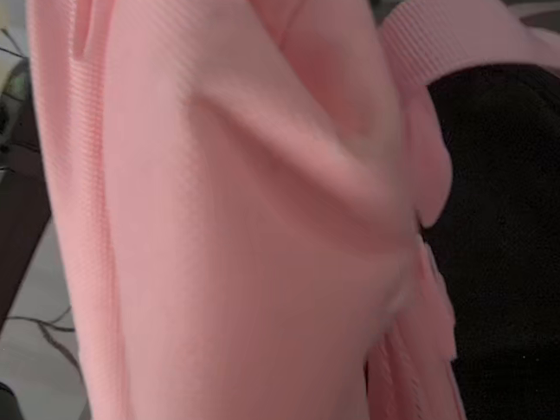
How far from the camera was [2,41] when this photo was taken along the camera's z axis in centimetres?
69.9

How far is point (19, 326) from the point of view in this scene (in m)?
0.787

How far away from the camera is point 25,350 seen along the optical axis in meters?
0.797

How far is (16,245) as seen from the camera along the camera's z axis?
354mm

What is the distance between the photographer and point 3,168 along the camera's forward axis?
0.339 meters

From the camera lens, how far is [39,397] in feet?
2.687
